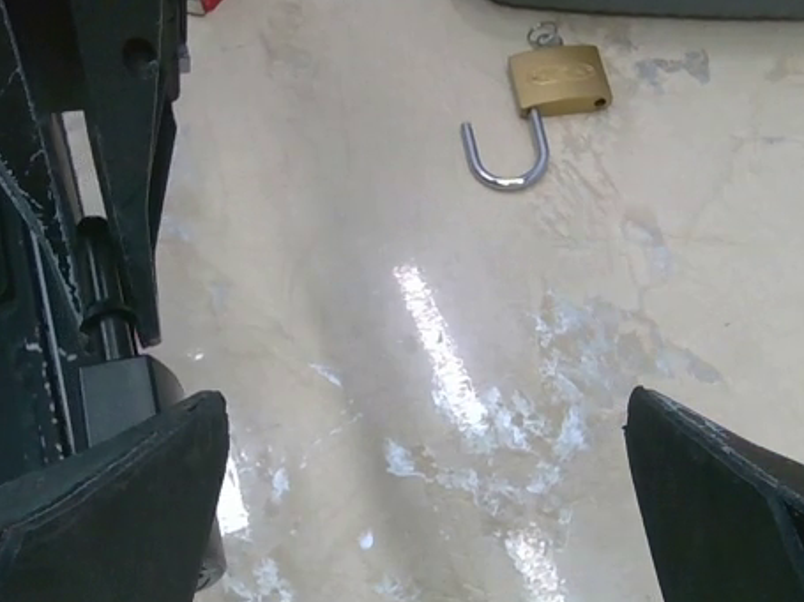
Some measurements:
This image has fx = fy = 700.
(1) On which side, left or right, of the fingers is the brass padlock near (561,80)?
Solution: Right
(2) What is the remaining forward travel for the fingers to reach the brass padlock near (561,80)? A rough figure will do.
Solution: 37 cm
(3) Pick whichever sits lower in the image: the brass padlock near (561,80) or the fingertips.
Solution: The fingertips
